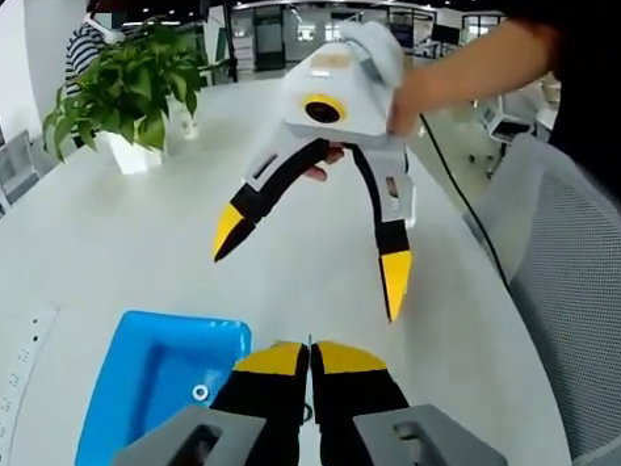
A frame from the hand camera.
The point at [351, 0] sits 432.2cm from the camera.
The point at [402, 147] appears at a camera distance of 19.7cm.
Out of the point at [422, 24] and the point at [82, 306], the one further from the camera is the point at [422, 24].
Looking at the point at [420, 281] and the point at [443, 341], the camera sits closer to the point at [443, 341].
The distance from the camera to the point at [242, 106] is 94.7cm.
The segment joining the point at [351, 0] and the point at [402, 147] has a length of 642.3cm.
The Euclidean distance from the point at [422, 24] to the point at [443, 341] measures 665.5cm.
